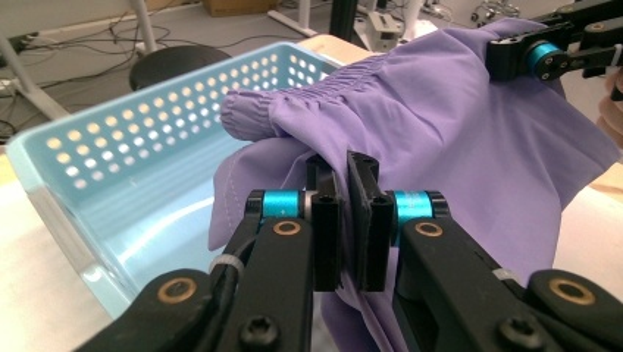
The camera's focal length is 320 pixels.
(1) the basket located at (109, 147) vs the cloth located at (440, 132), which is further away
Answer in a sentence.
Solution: In terms of distance to the camera, between the basket located at (109, 147) and the cloth located at (440, 132) the larger belongs to the basket.
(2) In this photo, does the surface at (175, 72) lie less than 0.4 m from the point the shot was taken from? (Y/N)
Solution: N
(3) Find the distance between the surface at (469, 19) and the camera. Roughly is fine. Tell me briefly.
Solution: The surface at (469, 19) sits 275 cm from the camera.
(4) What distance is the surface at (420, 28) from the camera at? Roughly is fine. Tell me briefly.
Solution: The depth of the surface at (420, 28) is 228 cm.
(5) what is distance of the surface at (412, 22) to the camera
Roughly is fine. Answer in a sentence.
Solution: The range from the camera to the surface at (412, 22) is 206 cm.
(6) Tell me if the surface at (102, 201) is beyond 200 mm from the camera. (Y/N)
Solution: Y
